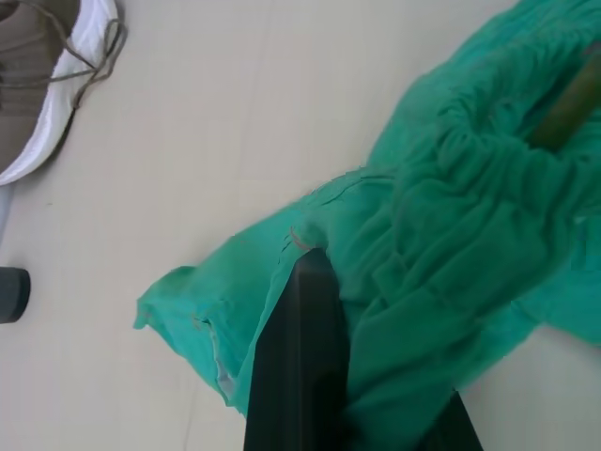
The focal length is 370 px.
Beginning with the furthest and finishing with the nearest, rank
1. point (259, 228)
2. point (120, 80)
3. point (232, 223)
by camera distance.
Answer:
point (120, 80), point (232, 223), point (259, 228)

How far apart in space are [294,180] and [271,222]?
0.200 feet

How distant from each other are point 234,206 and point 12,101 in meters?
0.308

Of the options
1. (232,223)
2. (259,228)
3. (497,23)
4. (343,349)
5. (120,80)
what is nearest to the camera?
(343,349)

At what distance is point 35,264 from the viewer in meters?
0.423

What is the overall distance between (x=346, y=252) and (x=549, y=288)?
0.143 ft

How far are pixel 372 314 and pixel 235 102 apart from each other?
0.888 feet

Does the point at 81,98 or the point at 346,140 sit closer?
the point at 346,140

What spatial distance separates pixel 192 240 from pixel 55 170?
0.267 m

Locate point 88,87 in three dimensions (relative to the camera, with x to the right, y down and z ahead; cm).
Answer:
(-25.4, -16.8, 43.6)

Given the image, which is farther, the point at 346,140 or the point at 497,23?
the point at 346,140

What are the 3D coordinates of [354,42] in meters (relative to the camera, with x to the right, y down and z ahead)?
(0.036, -0.125, 0.248)

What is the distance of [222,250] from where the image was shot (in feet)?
0.633

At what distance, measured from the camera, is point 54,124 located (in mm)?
422

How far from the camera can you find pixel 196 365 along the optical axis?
0.595ft

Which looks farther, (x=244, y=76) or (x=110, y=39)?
(x=110, y=39)

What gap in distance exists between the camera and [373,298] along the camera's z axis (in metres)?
0.066

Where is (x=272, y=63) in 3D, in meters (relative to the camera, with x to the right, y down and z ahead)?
(-0.022, -0.128, 0.286)

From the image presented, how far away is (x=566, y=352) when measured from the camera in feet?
0.504

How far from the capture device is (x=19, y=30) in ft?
1.202

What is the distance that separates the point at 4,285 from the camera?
40.1cm

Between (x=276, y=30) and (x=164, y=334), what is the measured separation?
0.240 m

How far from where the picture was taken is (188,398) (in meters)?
0.264
